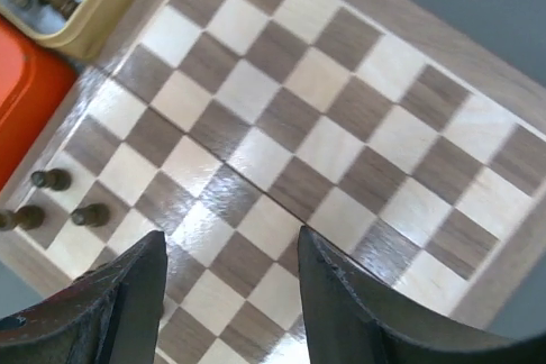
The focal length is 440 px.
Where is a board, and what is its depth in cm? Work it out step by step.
Location: (334, 132)
Edge pixels: (99, 64), (451, 315)
Span in the image = √((451 − 99)² + (315 − 64)²) = 432 px
Actual span ≈ 26.4 cm
Depth = focal length × actual span ÷ span in the image = 440 × 26.4 ÷ 432 = 26.9 cm
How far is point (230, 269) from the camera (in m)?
0.269
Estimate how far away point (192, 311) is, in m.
0.272
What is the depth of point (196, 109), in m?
0.275
